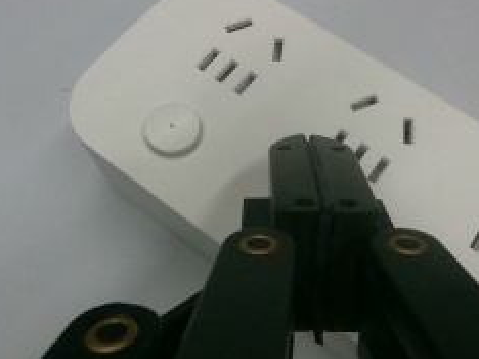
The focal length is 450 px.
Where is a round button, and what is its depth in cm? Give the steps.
Position in the image: (172, 126)
Endpoints: (144, 130), (201, 130)
Size in the image = 201 - 144 = 57 px
True size: about 1.4 cm
Depth = focal length * true size / size in the image = 450 * 1.4 / 57 = 11.1 cm
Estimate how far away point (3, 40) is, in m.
0.158
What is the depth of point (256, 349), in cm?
5.6
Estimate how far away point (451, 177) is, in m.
0.112
